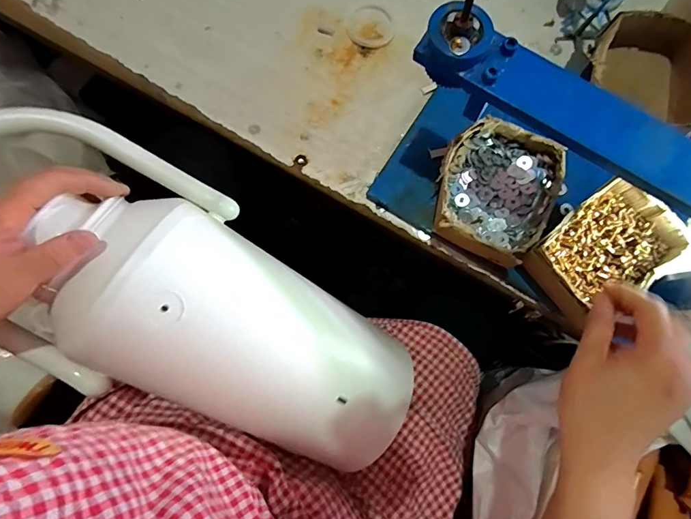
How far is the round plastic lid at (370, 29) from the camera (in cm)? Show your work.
Edges: (346, 27), (393, 27)
Physical size ≈ 5.8 cm
Size in the image = 393 − 346 = 47 px
Focal length ≈ 420 px
Depth = focal length × physical size ÷ size in the image = 420 × 5.8 ÷ 47 = 51.8 cm
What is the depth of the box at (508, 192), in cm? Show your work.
Edges: (522, 128), (468, 251)
Physical size ≈ 14.2 cm
Size in the image = √((522 − 468)² + (251 − 128)²) = 134 px
Depth = focal length × physical size ÷ size in the image = 420 × 14.2 ÷ 134 = 44.5 cm
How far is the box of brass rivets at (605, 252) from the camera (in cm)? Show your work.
Edges: (548, 298), (664, 203)
Physical size ≈ 15.2 cm
Size in the image = √((664 − 548)² + (298 − 203)²) = 150 px
Depth = focal length × physical size ÷ size in the image = 420 × 15.2 ÷ 150 = 42.6 cm
